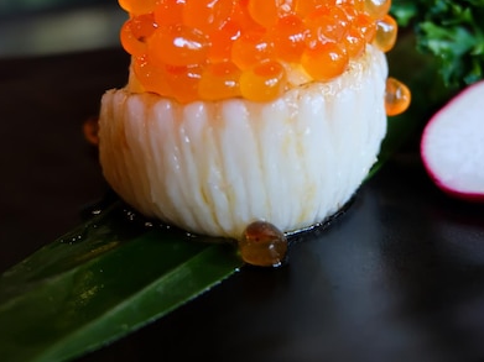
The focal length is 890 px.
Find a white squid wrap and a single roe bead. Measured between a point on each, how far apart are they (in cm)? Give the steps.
White squid wrap: pixel (245, 152), depth: about 13.1 cm
Single roe bead: pixel (178, 46), depth: about 12.5 cm
Gap in the image plane: about 1.8 cm
Depth gap = 13.1 - 12.5 = 0.6 cm
Total distance = sqrt(gap in the image plane^2 + depth gap^2) = sqrt(1.8^2 + 0.6^2) = 1.9 cm
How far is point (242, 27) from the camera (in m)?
0.131
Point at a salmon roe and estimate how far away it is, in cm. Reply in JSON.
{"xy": [249, 25], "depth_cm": 13.1}
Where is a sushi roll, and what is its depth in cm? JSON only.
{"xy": [246, 92], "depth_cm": 12.8}
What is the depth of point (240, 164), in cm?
13.2
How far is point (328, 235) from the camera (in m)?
0.138
